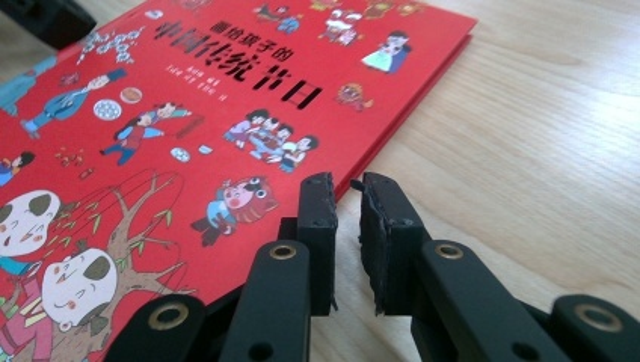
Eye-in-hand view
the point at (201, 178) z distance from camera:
12.2 cm
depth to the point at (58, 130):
14.3 cm
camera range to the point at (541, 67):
15.6 cm
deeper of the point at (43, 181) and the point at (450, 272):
The point at (43, 181)
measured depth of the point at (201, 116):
14.0 cm
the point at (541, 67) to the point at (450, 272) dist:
14.4 cm
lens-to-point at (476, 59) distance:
16.3 cm
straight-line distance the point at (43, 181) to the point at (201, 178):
6.5 cm
